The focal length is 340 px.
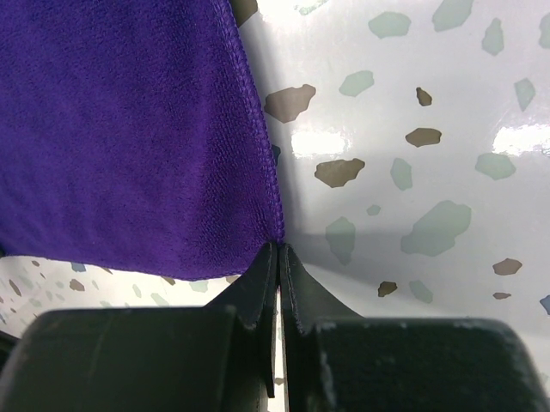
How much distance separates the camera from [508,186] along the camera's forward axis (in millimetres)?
103

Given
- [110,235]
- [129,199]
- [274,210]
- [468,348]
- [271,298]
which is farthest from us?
[110,235]

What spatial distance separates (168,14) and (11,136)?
0.141 metres

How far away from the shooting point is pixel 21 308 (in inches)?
13.48

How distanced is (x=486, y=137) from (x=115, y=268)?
8.30 inches

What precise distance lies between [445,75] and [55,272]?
30.0cm

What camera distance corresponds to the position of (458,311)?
0.130 meters

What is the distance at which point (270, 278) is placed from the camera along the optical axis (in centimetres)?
10.3

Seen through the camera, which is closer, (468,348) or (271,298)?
(468,348)

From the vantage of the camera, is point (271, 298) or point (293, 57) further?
point (293, 57)

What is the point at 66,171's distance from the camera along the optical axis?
18.7 centimetres

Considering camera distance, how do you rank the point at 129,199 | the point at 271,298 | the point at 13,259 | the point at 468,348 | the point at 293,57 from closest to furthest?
the point at 468,348, the point at 271,298, the point at 293,57, the point at 129,199, the point at 13,259

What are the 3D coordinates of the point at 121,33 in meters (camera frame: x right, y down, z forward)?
(-0.063, -0.070, 0.132)

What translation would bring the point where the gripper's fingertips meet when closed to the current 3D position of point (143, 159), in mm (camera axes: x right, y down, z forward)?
(-63, -42, 8)

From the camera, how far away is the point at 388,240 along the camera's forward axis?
130mm

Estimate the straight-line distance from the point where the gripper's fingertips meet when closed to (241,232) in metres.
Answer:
0.019

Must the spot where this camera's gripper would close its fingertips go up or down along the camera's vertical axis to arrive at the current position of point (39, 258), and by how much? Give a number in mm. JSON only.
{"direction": "down", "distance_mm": 21}

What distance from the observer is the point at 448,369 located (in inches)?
1.18

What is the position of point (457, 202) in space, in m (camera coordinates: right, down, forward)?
(0.059, -0.003, 0.112)

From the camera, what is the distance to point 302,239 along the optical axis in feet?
0.482

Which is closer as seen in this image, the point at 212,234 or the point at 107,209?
the point at 212,234

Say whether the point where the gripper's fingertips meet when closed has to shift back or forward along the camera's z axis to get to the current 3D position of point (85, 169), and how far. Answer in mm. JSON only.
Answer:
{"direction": "forward", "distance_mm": 30}

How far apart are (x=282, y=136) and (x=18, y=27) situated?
13.5 cm

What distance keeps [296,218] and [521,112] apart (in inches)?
3.32

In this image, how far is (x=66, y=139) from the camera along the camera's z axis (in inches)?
6.88

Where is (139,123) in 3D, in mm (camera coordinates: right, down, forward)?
(-63, -39, 149)

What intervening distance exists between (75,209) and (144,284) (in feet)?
0.205
